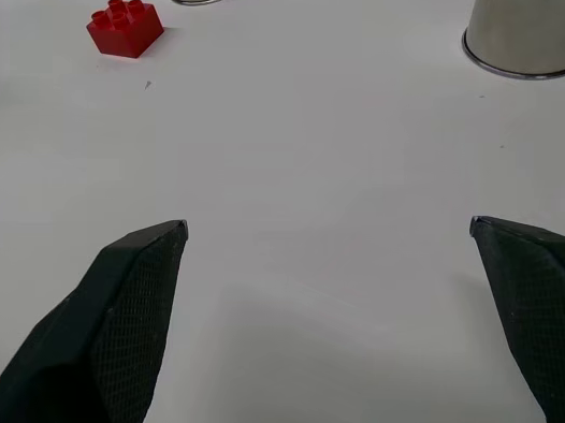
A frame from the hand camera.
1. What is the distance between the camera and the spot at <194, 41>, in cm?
25.5 centimetres.
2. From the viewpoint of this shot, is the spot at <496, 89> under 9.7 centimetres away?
No.
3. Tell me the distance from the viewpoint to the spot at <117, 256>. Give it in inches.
3.0 inches.
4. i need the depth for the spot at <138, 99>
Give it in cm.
22.8 centimetres.
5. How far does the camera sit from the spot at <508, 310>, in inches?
3.4 inches.
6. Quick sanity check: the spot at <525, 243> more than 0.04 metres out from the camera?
Yes.
